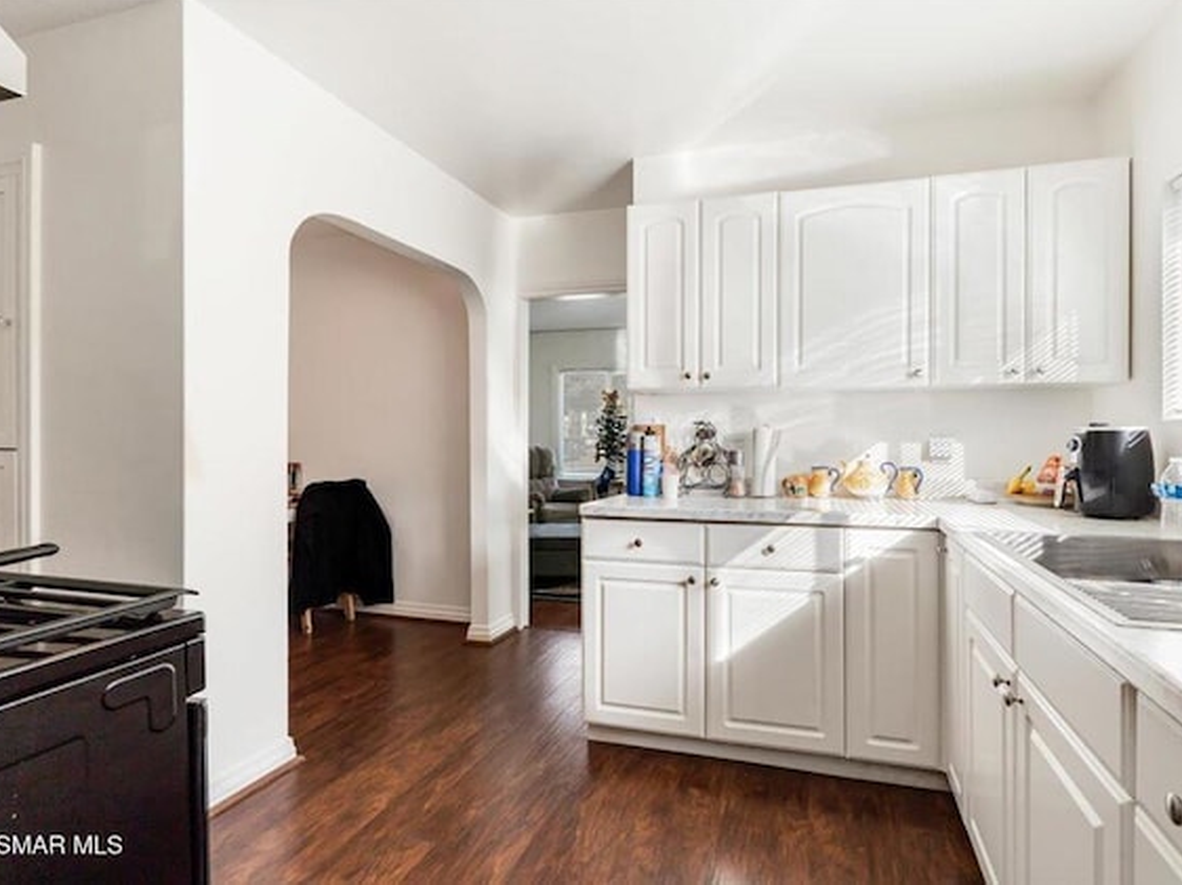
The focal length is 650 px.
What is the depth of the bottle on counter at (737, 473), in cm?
294.3
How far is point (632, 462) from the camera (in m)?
2.809
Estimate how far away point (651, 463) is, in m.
2.809
